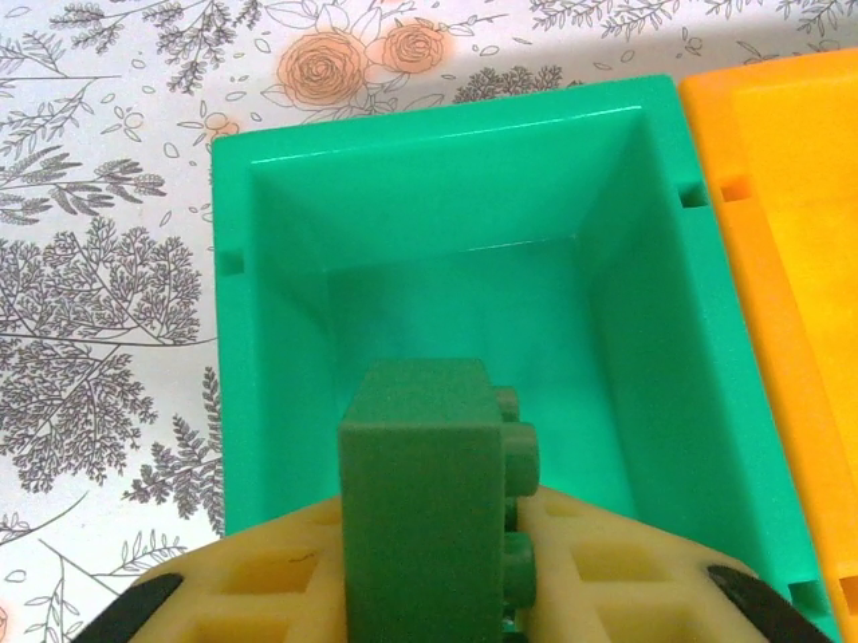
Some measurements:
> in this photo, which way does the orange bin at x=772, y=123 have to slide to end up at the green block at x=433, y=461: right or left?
Left
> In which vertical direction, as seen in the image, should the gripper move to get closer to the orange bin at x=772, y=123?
Up
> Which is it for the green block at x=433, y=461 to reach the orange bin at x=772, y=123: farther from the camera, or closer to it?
Farther
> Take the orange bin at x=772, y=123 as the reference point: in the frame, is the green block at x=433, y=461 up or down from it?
Down
